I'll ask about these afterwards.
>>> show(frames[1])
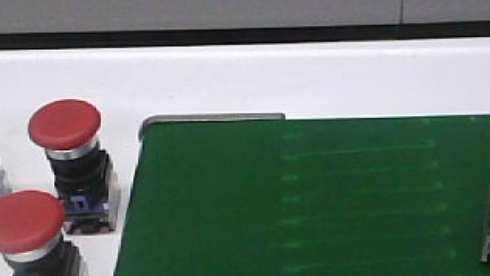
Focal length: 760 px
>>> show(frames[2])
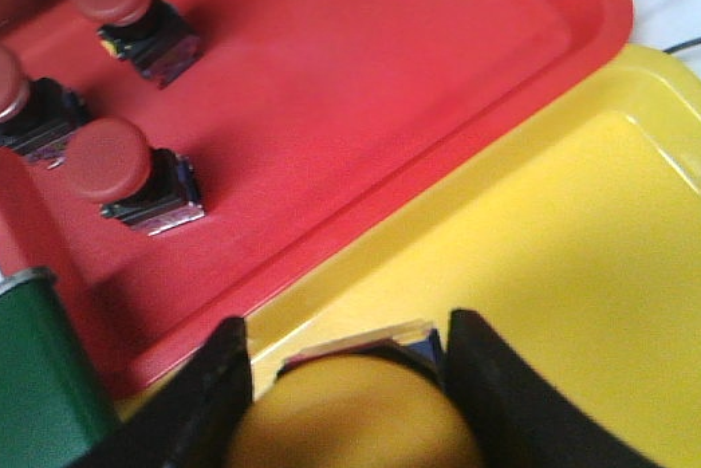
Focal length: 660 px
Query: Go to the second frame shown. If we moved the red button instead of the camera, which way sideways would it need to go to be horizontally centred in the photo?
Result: right
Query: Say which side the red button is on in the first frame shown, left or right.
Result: left
